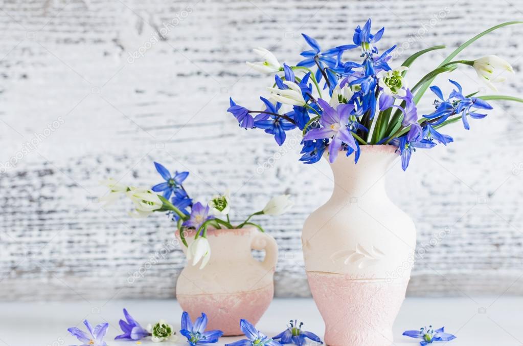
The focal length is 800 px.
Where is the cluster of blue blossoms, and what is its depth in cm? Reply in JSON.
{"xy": [353, 101], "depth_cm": 42.3}
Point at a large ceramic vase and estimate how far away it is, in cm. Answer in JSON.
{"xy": [360, 252], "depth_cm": 42.5}
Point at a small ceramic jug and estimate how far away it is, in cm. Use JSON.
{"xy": [229, 279], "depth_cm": 48.0}
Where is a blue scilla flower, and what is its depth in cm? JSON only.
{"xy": [456, 106], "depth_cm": 42.2}
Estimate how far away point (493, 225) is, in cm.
61.7
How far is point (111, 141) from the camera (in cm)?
62.2
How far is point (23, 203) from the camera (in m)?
0.625
